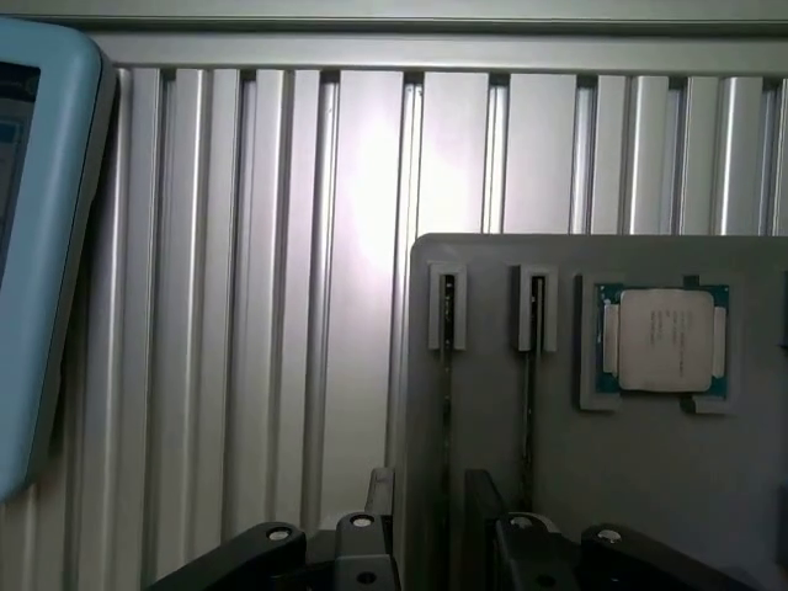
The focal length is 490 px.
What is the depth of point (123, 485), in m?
0.231
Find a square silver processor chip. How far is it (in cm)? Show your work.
Pixel: (666, 325)
Edges: (666, 289), (666, 392)
Apparent size = 392 - 289 = 103 px
Physical size: about 4.2 cm
Distance = focal length * physical size / apparent size = 490 * 4.2 / 103 = 20.0 cm
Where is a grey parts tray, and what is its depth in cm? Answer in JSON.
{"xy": [685, 468], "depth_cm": 21.0}
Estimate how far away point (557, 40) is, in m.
0.222
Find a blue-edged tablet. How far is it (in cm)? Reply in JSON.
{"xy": [56, 74], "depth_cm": 19.8}
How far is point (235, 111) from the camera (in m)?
0.228
